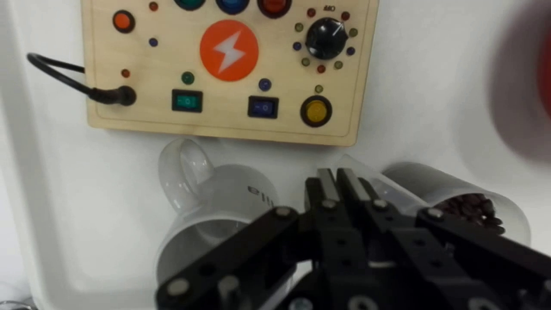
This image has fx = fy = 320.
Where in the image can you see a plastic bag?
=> No plastic bag in this image.
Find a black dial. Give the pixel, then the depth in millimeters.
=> [327, 35], 199 mm
